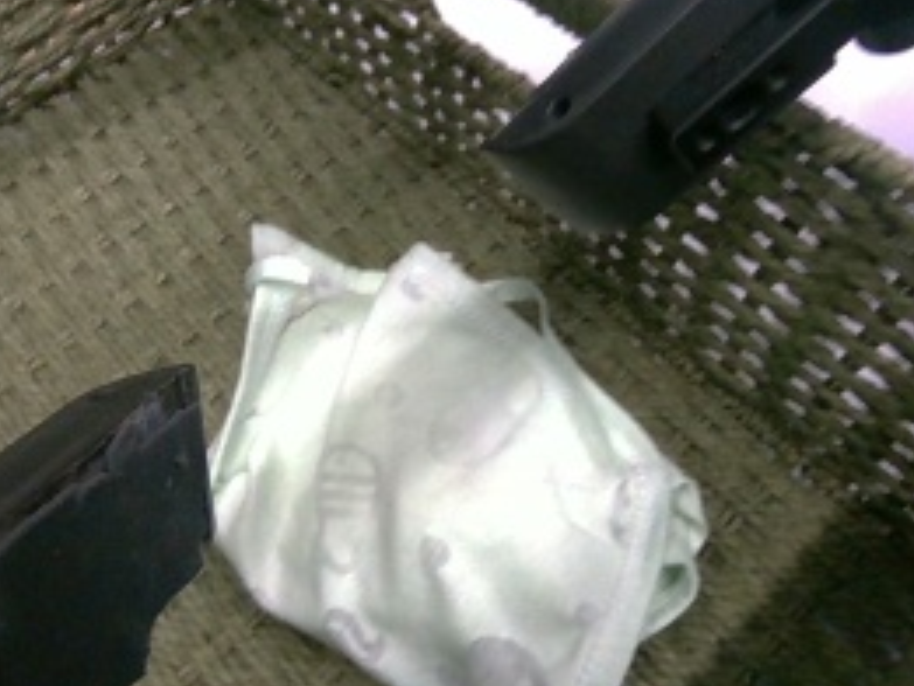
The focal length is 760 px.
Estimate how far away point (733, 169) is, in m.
0.179
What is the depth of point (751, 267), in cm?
19.9
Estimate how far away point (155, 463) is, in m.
0.077
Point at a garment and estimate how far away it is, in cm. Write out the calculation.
Pixel: (460, 526)
Endpoints: (248, 355), (674, 618)
Apparent size = sqrt((674 - 248)^2 + (618 - 355)^2) = 501 px
Physical size ≈ 14.5 cm
Distance from the camera = focal length * physical size / apparent size = 760 * 14.5 / 501 = 22.0 cm
